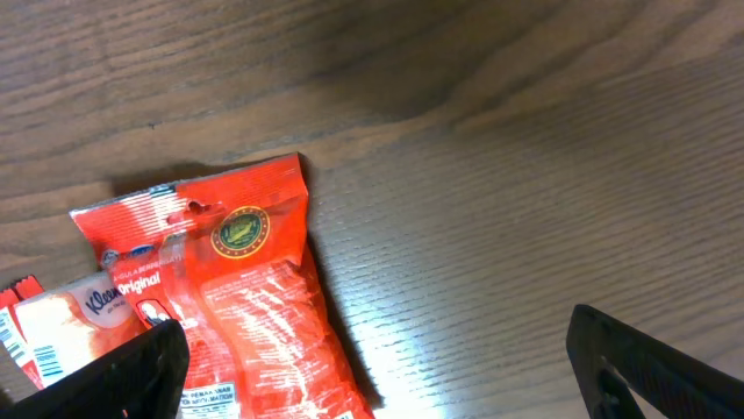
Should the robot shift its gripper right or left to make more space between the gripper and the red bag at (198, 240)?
Right.

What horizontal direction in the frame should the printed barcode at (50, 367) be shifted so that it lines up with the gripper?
Right.

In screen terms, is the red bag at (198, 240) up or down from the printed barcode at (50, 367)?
Up.

